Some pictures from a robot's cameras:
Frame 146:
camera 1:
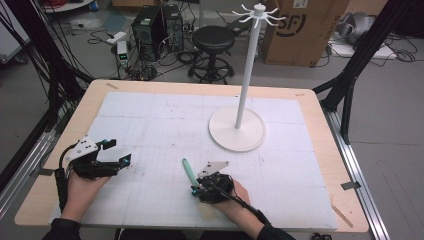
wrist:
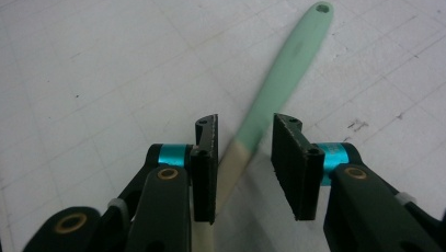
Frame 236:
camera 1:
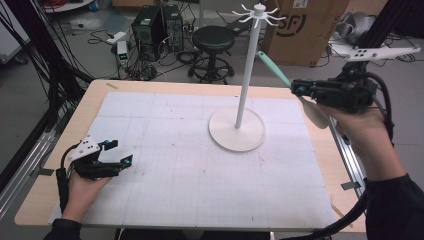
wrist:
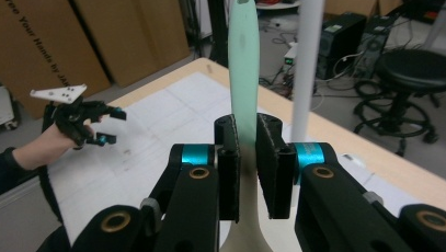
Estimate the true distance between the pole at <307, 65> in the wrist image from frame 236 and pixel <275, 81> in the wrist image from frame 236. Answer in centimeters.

About 175.2 cm

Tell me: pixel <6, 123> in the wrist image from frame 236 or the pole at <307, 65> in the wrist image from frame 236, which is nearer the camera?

The pole at <307, 65> in the wrist image from frame 236

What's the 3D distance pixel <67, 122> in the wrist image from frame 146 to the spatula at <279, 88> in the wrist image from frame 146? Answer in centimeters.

About 11.4 cm

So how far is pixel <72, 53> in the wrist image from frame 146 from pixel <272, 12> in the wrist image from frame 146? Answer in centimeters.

About 12.9 cm

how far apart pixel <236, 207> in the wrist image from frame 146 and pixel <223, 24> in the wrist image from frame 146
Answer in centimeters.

About 10.9 cm

